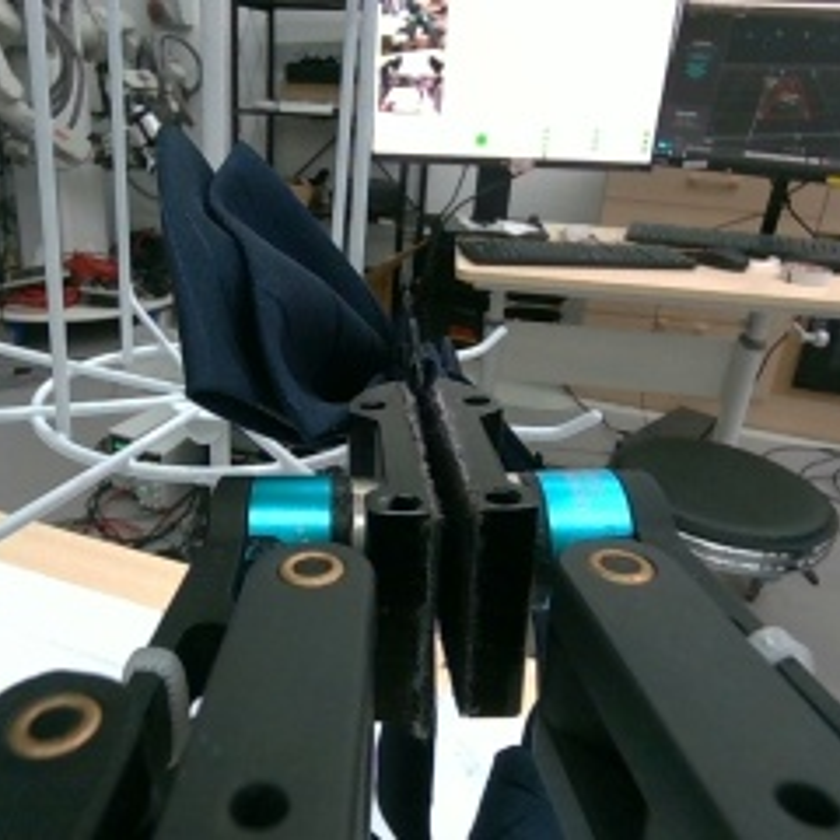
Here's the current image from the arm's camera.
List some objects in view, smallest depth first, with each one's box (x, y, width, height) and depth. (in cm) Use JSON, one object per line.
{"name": "blue tape roll", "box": [536, 469, 98, 87], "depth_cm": 10.1}
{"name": "blue tape roll", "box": [248, 476, 88, 66], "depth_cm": 10.4}
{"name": "black round stool", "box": [612, 438, 228, 160], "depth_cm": 103.1}
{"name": "black keyboard", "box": [458, 238, 238, 32], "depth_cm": 141.7}
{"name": "black computer mouse", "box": [693, 248, 56, 25], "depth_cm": 145.1}
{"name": "computer monitor", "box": [371, 0, 311, 172], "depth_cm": 152.2}

